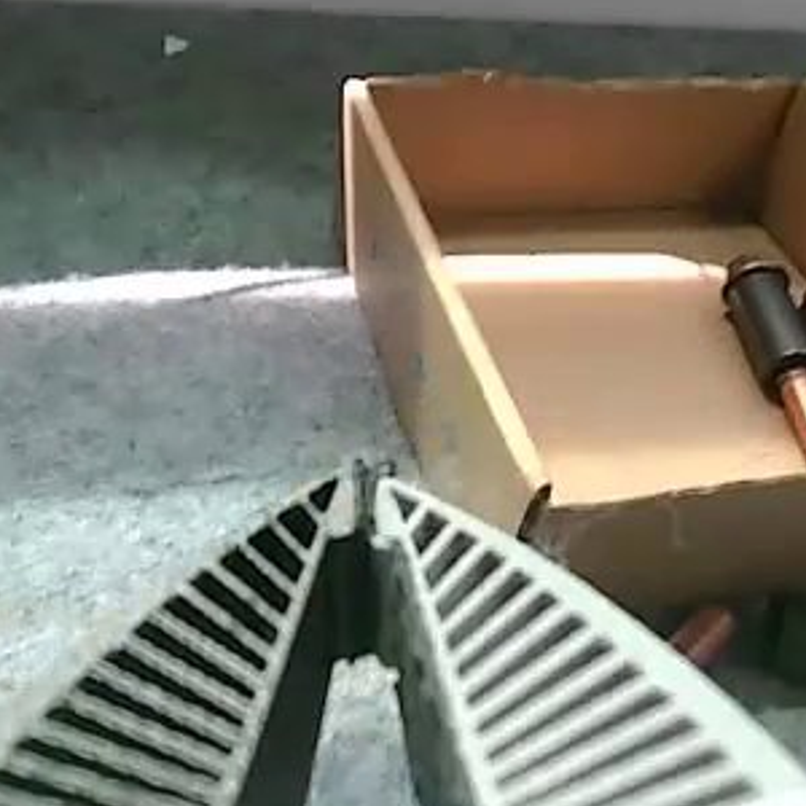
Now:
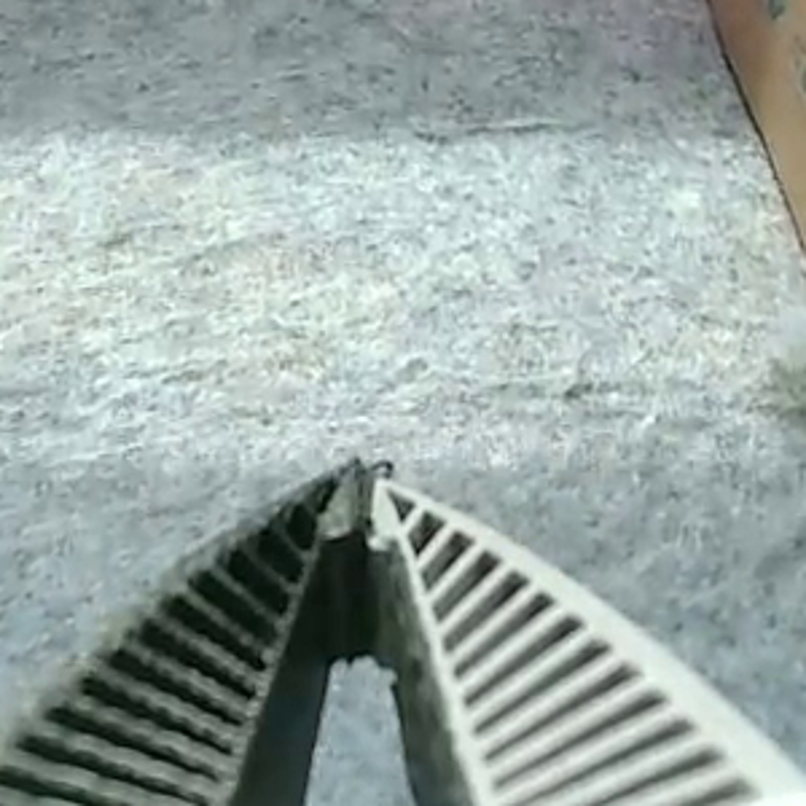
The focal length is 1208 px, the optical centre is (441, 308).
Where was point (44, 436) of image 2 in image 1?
out of view
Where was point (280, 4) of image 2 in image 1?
[0, 378]
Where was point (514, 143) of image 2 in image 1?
[211, 493]
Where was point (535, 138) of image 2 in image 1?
[231, 487]
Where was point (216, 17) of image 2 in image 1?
out of view
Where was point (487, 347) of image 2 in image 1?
hidden
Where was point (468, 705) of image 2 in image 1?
on the gripper
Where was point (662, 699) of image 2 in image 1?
on the gripper
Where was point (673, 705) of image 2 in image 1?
on the gripper
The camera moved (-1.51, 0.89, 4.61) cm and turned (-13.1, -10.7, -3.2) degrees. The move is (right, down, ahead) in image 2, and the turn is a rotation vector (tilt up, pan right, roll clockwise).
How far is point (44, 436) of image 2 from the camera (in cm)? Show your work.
Match in image 1: out of view, so can't triangulate
Depth ≈ 20.0 cm
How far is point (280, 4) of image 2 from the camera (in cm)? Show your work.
Match in image 1: (0, 378)
Lens distortion: small
With the camera's turn undone = (0, 378) rotated by (13.1, 10.7, 3.2) degrees = (243, 84)
Shift in y = 84 - 4 = 80 px
Pixels from centre = 84 - 308 = -224 px
Depth = (focal length × move down - pixels from centre × move ahead) / shift = (1208 × 0.89 - (-224) × 4.61) / 80 = (1075.12 - (-1032.64)) / 80 = 2107.76 / 80 = 26.3 cm
